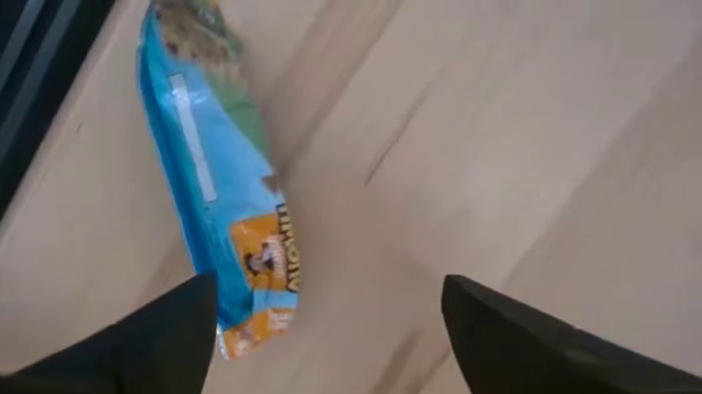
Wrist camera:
To land the fingertips on the blue-and-orange granola bar, translate the gripper 1.5 inches left, 0.6 inches up and 1.3 inches forward.
